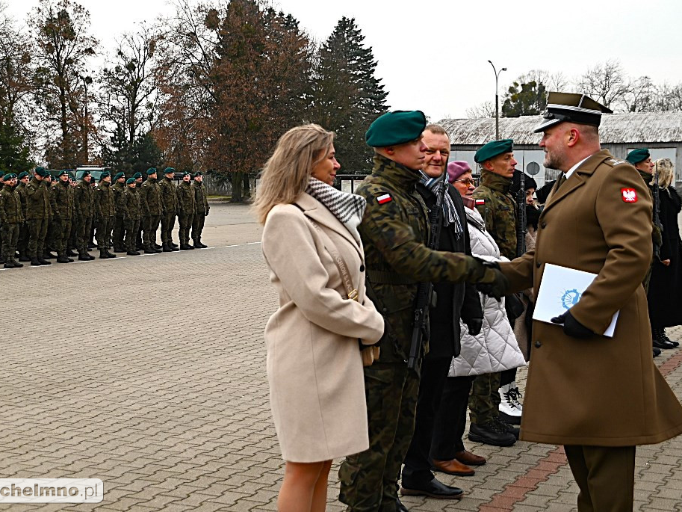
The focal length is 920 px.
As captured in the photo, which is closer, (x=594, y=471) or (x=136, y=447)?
(x=594, y=471)

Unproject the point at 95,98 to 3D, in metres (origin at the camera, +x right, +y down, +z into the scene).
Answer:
(-14.68, -9.42, 54.67)

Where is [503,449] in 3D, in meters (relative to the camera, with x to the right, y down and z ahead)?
(1.09, 1.30, 6.15)

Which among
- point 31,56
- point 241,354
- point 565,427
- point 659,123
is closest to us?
point 565,427

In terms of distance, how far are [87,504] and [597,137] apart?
3.32 metres

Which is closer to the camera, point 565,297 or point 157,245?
point 565,297

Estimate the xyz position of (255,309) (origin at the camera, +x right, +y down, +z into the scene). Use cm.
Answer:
(-121, 76, 1306)

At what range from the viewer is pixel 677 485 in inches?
208

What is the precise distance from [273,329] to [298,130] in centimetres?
83

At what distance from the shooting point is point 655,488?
5.24 metres

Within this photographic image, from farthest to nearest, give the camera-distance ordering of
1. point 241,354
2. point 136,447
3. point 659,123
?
point 659,123, point 241,354, point 136,447

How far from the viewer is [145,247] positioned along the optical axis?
2343cm

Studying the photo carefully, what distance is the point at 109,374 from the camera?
8.54 m

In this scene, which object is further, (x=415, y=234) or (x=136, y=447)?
(x=136, y=447)

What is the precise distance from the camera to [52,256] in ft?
71.0

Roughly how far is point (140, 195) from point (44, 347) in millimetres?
13332

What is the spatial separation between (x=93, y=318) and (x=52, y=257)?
10.1 meters

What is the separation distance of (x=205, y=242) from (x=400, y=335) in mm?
23352

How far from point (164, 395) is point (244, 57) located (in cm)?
4639

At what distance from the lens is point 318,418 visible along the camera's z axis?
12.0 feet

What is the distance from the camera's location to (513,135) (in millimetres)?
61062

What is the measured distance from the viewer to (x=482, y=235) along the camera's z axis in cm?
571

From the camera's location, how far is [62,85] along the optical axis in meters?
50.4
